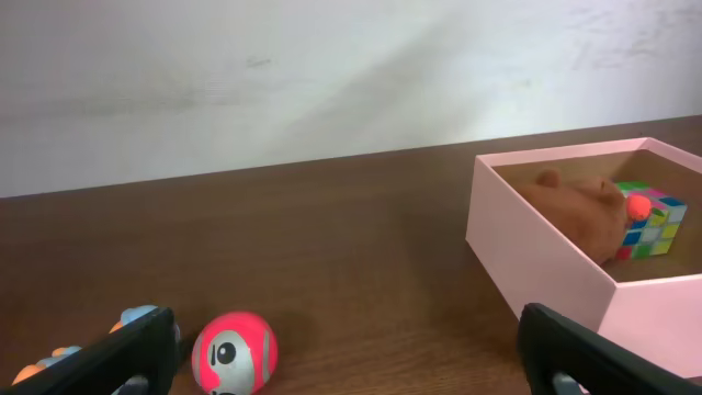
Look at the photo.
Q1. How far ahead of the fingertips is the multicoloured puzzle cube, measured along the gripper's pointing direction? Report lengths in millimeters. A rough figure will do.
A1. ~211 mm

Q2. how far do I still have to push forward to be even with the brown plush toy
Report lengths in millimeters. A rough figure will do.
A2. ~194 mm

Q3. How far is the brown plush toy laterally from where the fingertips are? Report lengths in millimeters. A rough figure will do.
A3. right 192 mm

Q4. For the next grasp on the multicoloured puzzle cube, shift left or shift right?
A4. right

